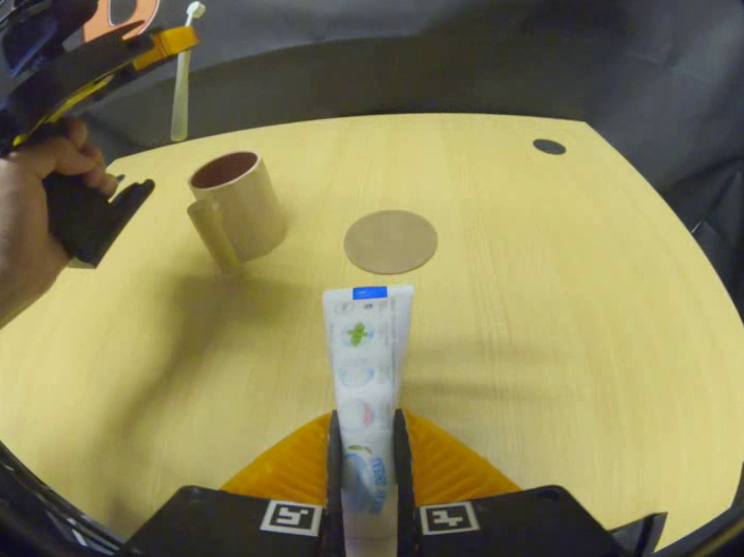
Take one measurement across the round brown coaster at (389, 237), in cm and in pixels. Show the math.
True size ~ 9.1 cm
Edge pixels: (344, 242), (437, 242)
Size in pixels = 437 - 344 = 93 px
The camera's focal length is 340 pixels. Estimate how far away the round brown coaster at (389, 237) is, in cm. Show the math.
Depth = focal length * true size / size in pixels = 340 * 9.1 / 93 = 33.3 cm
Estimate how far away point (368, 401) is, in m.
0.135
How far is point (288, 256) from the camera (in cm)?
32.8
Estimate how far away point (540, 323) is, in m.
0.251
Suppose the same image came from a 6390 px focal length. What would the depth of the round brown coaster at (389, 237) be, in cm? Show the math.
Depth = focal length * true size / size in pixels = 6390 * 9.1 / 93 = 625.3 cm
